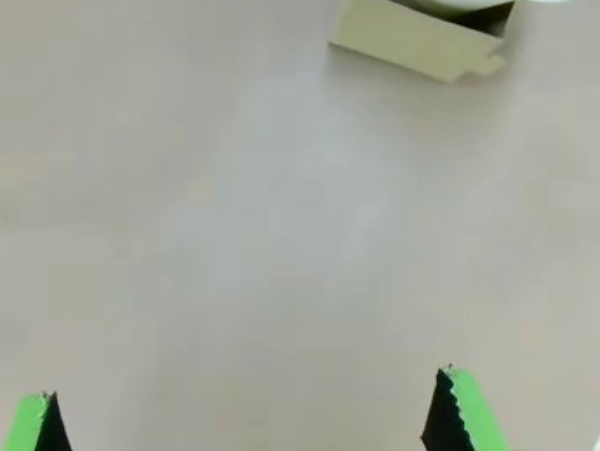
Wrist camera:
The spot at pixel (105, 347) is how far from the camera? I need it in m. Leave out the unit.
0.38
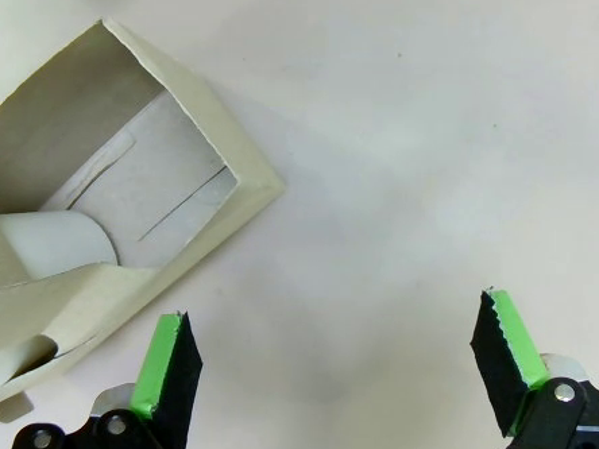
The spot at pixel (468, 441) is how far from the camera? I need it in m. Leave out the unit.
0.23
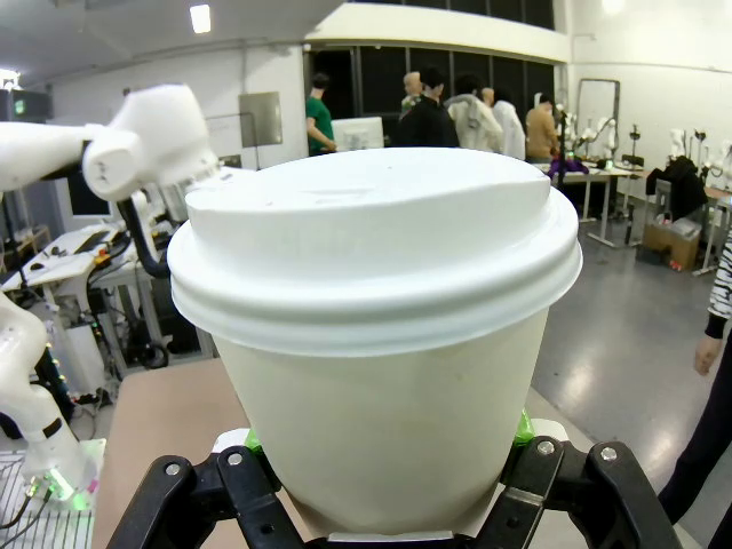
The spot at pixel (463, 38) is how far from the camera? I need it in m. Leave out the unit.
5.69
